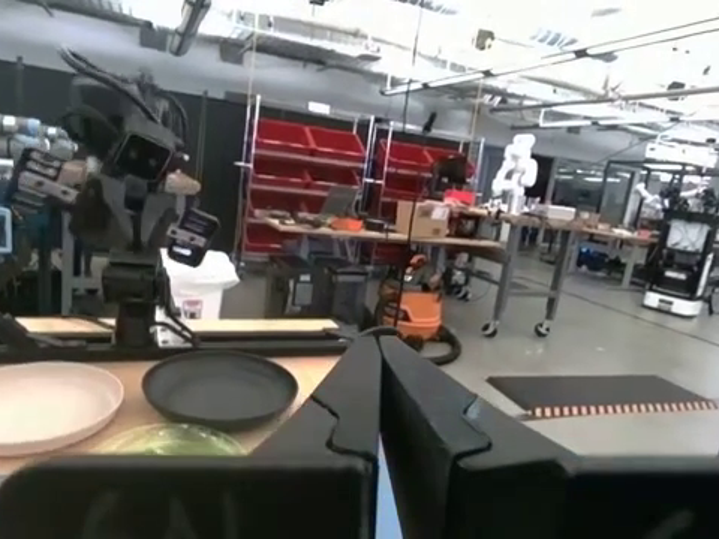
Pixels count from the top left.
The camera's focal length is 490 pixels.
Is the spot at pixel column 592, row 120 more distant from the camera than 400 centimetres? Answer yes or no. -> Yes
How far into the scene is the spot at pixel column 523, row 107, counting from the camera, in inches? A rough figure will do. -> 223 inches
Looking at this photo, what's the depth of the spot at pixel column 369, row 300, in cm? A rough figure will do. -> 354 centimetres
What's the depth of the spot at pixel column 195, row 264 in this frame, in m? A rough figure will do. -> 0.50 metres
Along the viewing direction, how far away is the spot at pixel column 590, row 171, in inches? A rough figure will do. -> 231 inches
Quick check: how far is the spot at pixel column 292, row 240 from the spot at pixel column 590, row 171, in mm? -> 4025 millimetres
